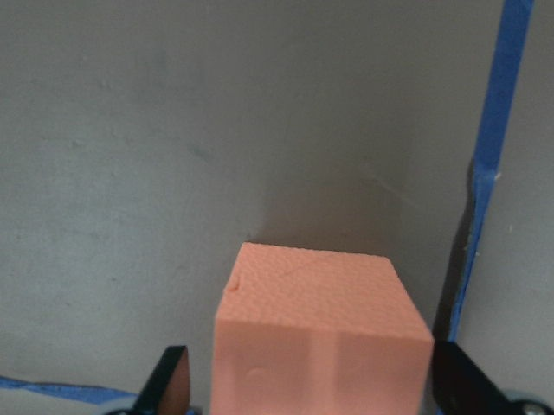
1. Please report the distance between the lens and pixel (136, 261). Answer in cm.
The camera sees pixel (136, 261) at a depth of 16.8 centimeters.
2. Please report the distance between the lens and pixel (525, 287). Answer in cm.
The camera sees pixel (525, 287) at a depth of 16.3 centimeters.
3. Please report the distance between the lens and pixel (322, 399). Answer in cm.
The camera sees pixel (322, 399) at a depth of 10.7 centimeters.
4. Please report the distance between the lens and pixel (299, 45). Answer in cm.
The camera sees pixel (299, 45) at a depth of 14.4 centimeters.
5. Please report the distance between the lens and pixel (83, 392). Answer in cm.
The camera sees pixel (83, 392) at a depth of 18.6 centimeters.
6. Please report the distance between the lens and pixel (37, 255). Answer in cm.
The camera sees pixel (37, 255) at a depth of 16.9 centimeters.
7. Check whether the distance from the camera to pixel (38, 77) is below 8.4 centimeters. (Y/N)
N
